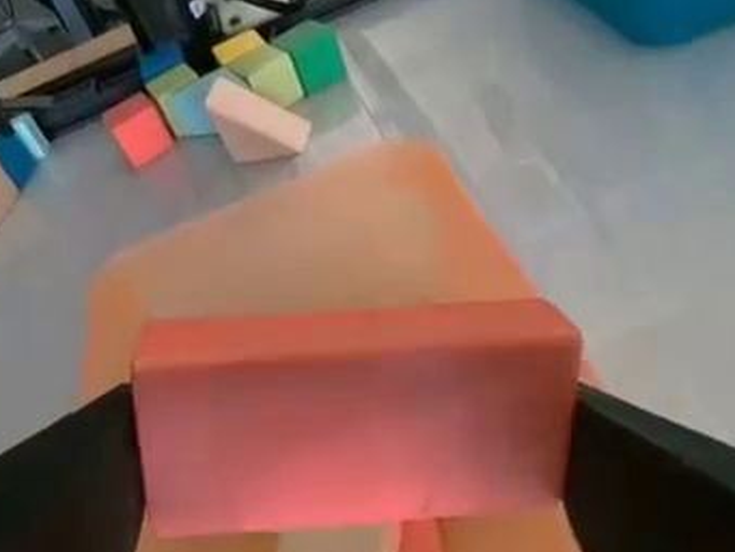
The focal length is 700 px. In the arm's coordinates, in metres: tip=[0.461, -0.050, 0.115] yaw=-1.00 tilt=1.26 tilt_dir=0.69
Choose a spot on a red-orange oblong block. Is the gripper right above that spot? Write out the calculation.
Red-orange oblong block: pixel (341, 412)
Where the gripper would land: (346, 422)
Offset right in the image ≈ 0.003 m
Offset up in the image ≈ -0.009 m
Image right, in the arm's axes = (cos(yaw), sin(yaw)) = (cos(-1.00), sin(-1.00)) = (0.540, -0.841)
Image up, in the arm's axes = (-sin(yaw), cos(yaw)) = (0.841, 0.540)
Move = offset right × image right + offset up × image up = 0.003 × (0.540, -0.841) + (-0.009) × (0.841, 0.540) = (-0.006, -0.007) m
Goal = tip + move = (0.461, -0.050) + (-0.006, -0.007) = (0.455, -0.057) m
Distance to move = √((-0.006)² + (-0.007)²) = 0.009 m
Lined up (within 0.02 m)? 0.009 < 0.02, so yes
